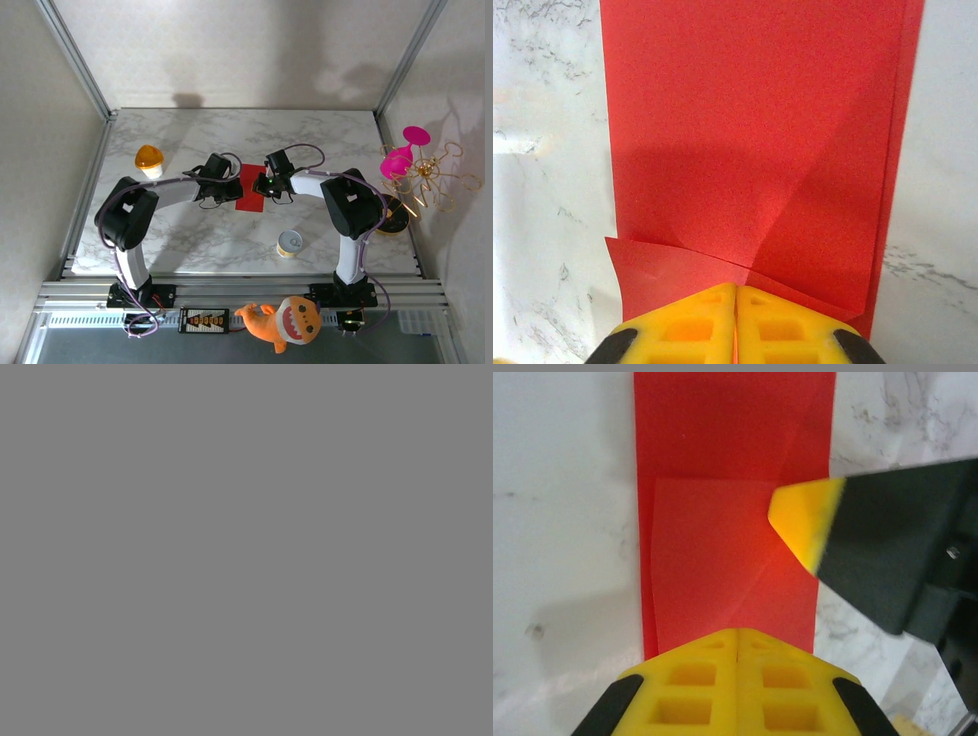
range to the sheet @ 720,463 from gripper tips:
6.8 centimetres
